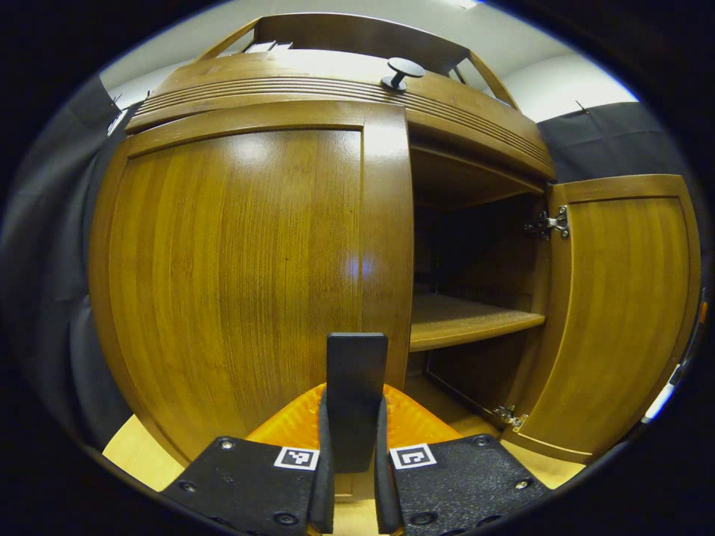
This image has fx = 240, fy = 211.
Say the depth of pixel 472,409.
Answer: I'd estimate 36.6 centimetres.
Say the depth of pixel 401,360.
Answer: I'd estimate 14.6 centimetres.
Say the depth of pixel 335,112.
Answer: I'd estimate 14.0 centimetres.
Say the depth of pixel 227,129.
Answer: I'd estimate 12.2 centimetres.
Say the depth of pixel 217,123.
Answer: I'd estimate 11.9 centimetres.
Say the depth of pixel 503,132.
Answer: I'd estimate 19.7 centimetres.
